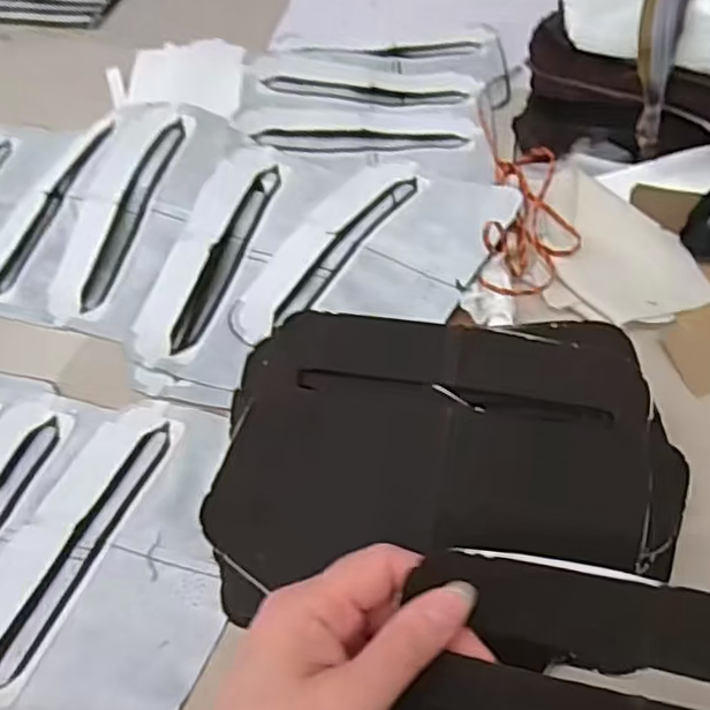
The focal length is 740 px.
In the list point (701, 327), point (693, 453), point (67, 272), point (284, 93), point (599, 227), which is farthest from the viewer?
point (284, 93)

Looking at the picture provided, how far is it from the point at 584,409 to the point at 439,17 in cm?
50.0

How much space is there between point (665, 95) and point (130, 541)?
1.456 ft

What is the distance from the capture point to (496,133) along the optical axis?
605 millimetres

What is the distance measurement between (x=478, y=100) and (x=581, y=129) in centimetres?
10.4

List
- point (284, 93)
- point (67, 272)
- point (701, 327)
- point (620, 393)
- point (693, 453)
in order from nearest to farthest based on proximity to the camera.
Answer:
point (620, 393) → point (693, 453) → point (701, 327) → point (67, 272) → point (284, 93)

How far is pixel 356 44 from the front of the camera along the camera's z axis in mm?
704

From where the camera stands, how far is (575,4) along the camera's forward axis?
1.681 feet

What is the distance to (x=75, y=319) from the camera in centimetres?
53.6

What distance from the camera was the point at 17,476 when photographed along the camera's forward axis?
45.4 cm

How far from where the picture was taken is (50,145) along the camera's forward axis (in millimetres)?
652

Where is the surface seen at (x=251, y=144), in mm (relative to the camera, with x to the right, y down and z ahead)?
(-71, -152, 590)

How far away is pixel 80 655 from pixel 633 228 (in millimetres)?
423

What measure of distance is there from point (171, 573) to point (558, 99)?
42.6cm

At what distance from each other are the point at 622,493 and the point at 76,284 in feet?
1.319

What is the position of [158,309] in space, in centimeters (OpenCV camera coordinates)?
(-12.7, -2.7, 52.6)

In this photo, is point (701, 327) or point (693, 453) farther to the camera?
point (701, 327)

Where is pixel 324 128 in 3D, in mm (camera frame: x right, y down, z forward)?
(-19, -173, 615)

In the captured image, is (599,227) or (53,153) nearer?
(599,227)

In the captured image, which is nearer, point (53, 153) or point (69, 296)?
point (69, 296)

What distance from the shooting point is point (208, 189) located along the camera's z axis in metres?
0.569

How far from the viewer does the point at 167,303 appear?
0.526m

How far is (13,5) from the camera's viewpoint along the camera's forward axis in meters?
0.836
